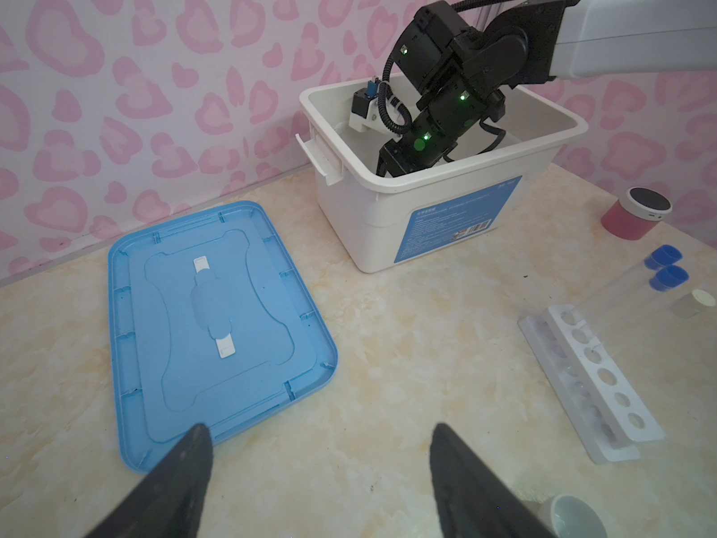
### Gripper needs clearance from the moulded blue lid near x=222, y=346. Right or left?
Right

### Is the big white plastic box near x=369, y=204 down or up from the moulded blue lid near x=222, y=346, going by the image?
Up

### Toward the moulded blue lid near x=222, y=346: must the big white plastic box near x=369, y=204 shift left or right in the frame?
Left

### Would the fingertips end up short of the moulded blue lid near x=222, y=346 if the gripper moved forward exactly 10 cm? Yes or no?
Yes

